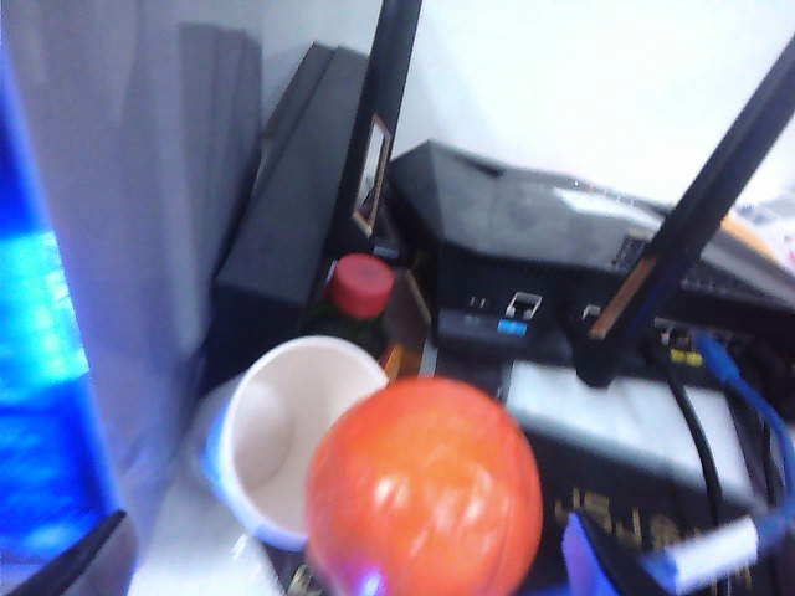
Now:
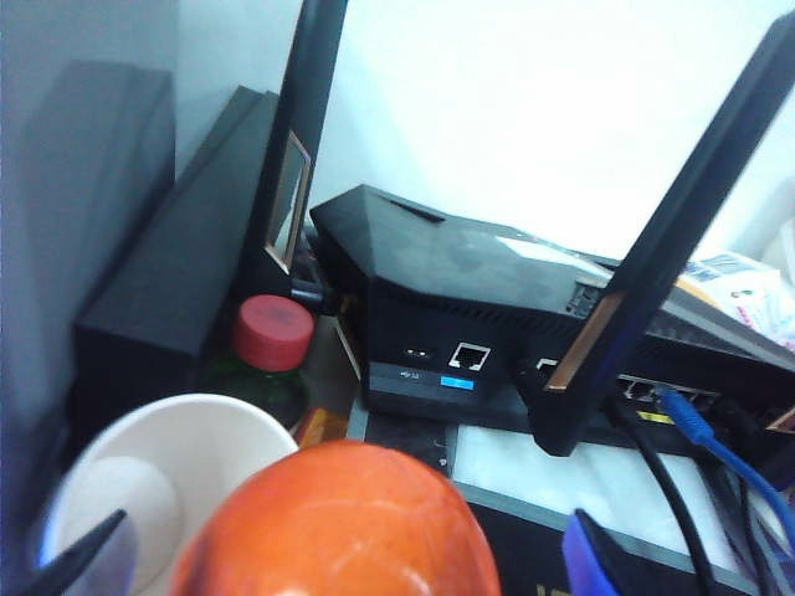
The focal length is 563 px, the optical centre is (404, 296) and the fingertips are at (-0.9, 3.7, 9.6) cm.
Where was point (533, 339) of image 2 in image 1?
[580, 289]
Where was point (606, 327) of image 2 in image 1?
[642, 285]
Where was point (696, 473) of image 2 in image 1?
[724, 404]
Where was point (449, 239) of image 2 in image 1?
[508, 195]
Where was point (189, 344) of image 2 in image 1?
[297, 297]
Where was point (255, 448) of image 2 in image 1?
[353, 379]
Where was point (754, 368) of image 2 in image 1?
[785, 317]
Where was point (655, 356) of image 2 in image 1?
[692, 303]
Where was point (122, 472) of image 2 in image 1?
[257, 397]
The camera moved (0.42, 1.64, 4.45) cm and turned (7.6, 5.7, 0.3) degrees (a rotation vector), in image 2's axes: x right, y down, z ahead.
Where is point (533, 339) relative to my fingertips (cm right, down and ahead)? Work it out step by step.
Same point in image 1: (580, 289)
Lens distortion: small
Corrected for the turn = (580, 289) rotated by (-7.6, -5.7, -0.3) degrees = (521, 363)
Shift in y = 363 - 339 = 24 px
Pixels from centre = 363 - 296 = 67 px
Depth = (focal length * move down - pixels from centre * move ahead) / shift = (563 * 1.64 - 67 * 4.45) / 24 = (923.32 - 298.15) / 24 = 625.17 / 24 = 26.0 cm
Right of the camera = (x - centre x) * depth / focal length = (533 - 404) * 26.0 / 563 = 6.0 cm
Down from the camera = (y - centre y) * depth / focal length = (339 - 296) * 26.0 / 563 = 2.0 cm
Offset = (right, down, depth) - fingertips = (6.0, 2.0, 26.0) - (-0.9, 3.7, 9.6) = (6.9, -1.7, 16.4) cm
Would the fingertips close on that exact spot? no
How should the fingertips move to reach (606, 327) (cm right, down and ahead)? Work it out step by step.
Same point in image 1: (642, 285)
Lens distortion: small
Corrected for the turn = (642, 285) rotated by (-7.6, -5.7, -0.3) degrees = (580, 358)
Shift in y = 358 - 327 = 31 px
Pixels from centre = 358 - 296 = 62 px
Depth = (focal length * move down - pixels from centre * move ahead) / shift = (563 * 1.64 - 62 * 4.45) / 31 = (923.32 - 275.9) / 31 = 647.42 / 31 = 20.9 cm
Right of the camera = (x - centre x) * depth / focal length = (606 - 404) * 20.9 / 563 = 7.5 cm
Down from the camera = (y - centre y) * depth / focal length = (327 - 296) * 20.9 / 563 = 1.2 cm
Offset = (right, down, depth) - fingertips = (7.5, 1.2, 20.9) - (-0.9, 3.7, 9.6) = (8.4, -2.5, 11.3) cm
Would the fingertips close on that exact spot? no
